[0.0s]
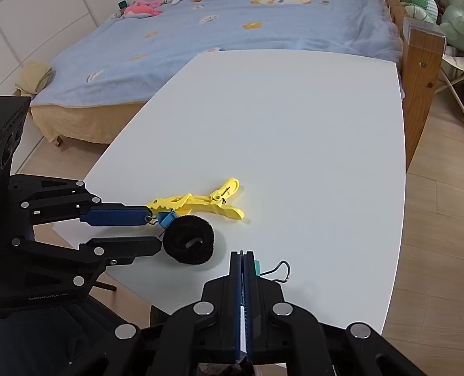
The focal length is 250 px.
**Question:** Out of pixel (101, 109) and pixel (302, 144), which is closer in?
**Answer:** pixel (302, 144)

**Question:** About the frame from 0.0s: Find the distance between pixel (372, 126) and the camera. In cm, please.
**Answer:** 21.3 cm

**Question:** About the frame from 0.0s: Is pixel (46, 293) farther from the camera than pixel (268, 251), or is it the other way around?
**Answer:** pixel (268, 251)

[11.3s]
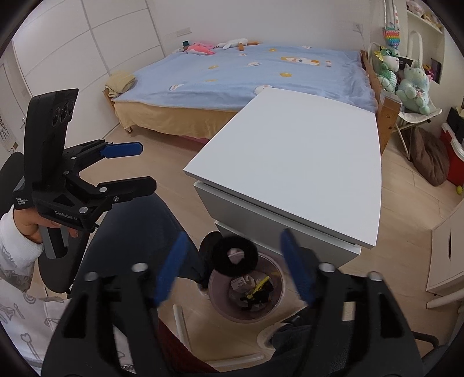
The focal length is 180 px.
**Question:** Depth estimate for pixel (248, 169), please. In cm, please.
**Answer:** 30.0 cm

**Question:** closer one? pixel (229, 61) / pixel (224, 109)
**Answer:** pixel (224, 109)

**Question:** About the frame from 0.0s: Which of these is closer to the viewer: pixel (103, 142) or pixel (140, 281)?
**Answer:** pixel (140, 281)

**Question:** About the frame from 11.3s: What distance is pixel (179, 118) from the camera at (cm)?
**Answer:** 88.5 cm

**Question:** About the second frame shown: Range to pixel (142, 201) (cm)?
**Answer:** 27.9 cm

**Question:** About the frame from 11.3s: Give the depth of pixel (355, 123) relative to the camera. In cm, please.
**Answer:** 32.7 cm

